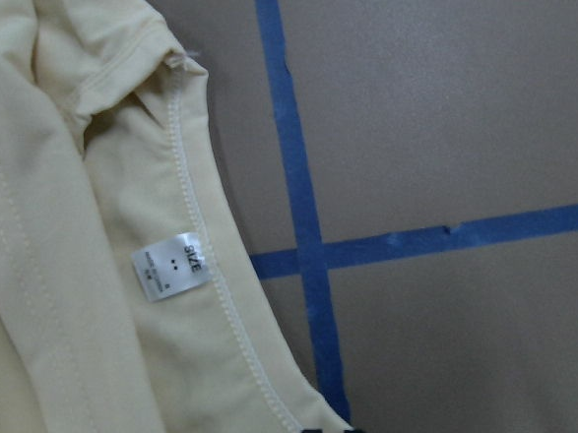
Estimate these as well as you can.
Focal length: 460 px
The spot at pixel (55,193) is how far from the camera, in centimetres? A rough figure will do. 17 cm
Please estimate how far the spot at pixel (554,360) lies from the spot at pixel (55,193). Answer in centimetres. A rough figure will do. 19 cm
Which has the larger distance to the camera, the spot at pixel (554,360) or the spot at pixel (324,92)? the spot at pixel (324,92)
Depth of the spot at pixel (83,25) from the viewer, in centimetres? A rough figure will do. 19 cm
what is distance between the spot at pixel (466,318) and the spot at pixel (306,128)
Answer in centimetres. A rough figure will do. 9 cm
